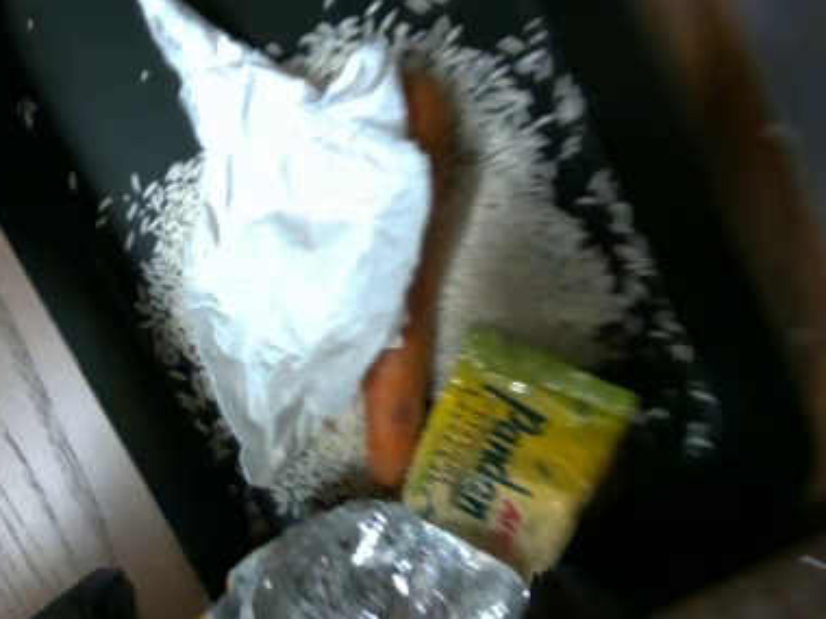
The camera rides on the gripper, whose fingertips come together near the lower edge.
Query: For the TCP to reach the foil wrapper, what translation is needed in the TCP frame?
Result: Should be 0.013m to the right, 0.093m down and 0.088m forward.
